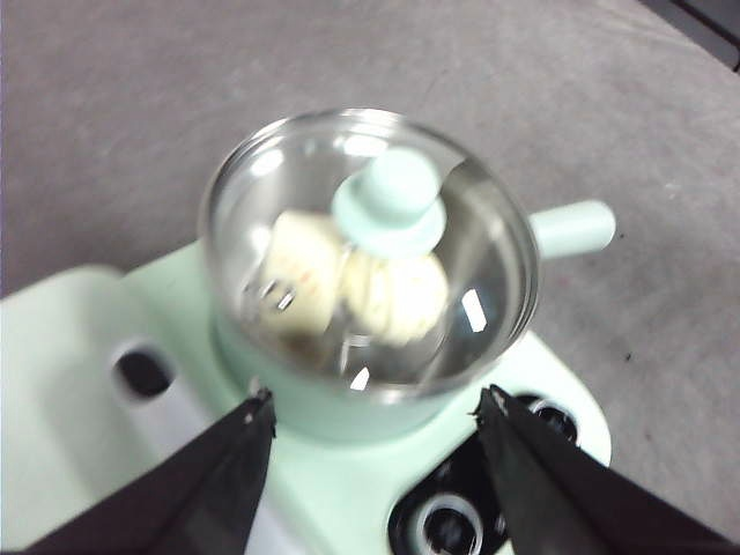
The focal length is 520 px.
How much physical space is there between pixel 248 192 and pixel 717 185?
501mm

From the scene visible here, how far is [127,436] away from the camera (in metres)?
0.23

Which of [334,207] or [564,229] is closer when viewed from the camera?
[334,207]

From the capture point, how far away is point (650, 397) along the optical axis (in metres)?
0.40

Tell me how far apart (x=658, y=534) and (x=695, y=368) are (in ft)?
1.35

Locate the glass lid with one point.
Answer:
(370, 248)

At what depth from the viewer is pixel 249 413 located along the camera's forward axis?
105 mm

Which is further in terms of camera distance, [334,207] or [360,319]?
[360,319]

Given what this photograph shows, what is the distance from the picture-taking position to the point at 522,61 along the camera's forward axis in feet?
1.91

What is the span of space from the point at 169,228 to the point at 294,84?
0.19m

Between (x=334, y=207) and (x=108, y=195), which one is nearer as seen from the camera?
(x=334, y=207)

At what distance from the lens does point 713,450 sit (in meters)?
0.38

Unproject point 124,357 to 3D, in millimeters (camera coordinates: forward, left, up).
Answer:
(210, 101, -32)

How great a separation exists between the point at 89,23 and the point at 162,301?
1.087 ft

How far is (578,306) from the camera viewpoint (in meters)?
0.42

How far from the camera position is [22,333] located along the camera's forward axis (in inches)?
9.51

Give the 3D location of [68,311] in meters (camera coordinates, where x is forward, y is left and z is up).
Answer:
(0.251, 0.147, -0.016)

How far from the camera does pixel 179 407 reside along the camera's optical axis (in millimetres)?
203
